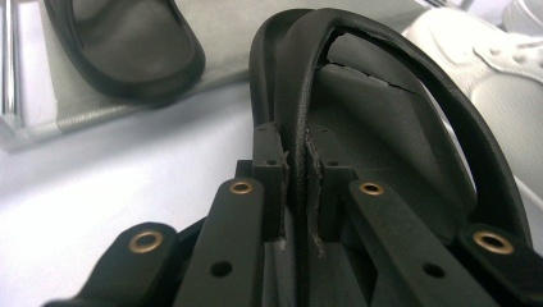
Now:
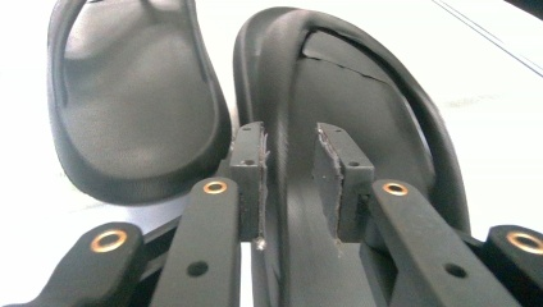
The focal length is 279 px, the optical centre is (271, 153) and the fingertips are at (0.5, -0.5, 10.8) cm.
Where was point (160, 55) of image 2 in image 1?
[141, 12]
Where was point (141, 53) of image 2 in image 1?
[126, 12]
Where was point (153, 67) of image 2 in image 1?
[137, 20]
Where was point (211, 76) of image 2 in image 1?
[184, 22]
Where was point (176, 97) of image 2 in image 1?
[160, 37]
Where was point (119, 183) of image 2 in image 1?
[135, 86]
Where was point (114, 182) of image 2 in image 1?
[131, 85]
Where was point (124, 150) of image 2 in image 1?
[133, 69]
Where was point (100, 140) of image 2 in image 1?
[115, 65]
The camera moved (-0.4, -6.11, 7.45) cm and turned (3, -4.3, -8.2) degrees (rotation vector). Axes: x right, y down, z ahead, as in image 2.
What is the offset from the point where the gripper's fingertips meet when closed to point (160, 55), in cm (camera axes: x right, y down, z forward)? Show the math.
In image 1: (141, 12)
Lens distortion: small
With the camera's turn undone = (141, 12) rotated by (-3, 4.3, 8.2) degrees = (188, 19)
Disparity in y = 19 - 55 = -36 px
Pixels from centre = 19 - 153 = -134 px
Depth = (focal length * move down - pixels from centre * move ahead) / disparity = (279 * (-6.11) - (-134) * 7.45) / (-36) = (-1704.69 - (-998.3)) / (-36) = -706.39 / (-36) = 19.6 cm
Right of the camera = (x - centre x) * depth / focal length = (160 - 271) * 19.6 / 279 = -7.8 cm
Down from the camera = (y - centre y) * depth / focal length = (55 - 153) * 19.6 / 279 = -6.9 cm
From the fingertips = (right, down, depth) - fingertips = (-7.8, -6.9, 19.6) - (0.5, -0.5, 10.8) = (-8.3, -6.4, 8.8) cm
Between the fingers? no
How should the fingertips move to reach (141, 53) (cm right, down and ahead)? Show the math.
In image 1: (126, 12)
Lens distortion: small
With the camera's turn undone = (126, 12) rotated by (-3, 4.3, 8.2) degrees = (174, 17)
Disparity in y = 17 - 53 = -36 px
Pixels from centre = 17 - 153 = -136 px
Depth = (focal length * move down - pixels from centre * move ahead) / disparity = (279 * (-6.11) - (-136) * 7.45) / (-36) = (-1704.69 - (-1013.2)) / (-36) = -691.49 / (-36) = 19.2 cm
Right of the camera = (x - centre x) * depth / focal length = (141 - 271) * 19.2 / 279 = -8.9 cm
Down from the camera = (y - centre y) * depth / focal length = (53 - 153) * 19.2 / 279 = -6.9 cm
From the fingertips = (right, down, depth) - fingertips = (-8.9, -6.9, 19.2) - (0.5, -0.5, 10.8) = (-9.4, -6.4, 8.4) cm
Between the fingers? no
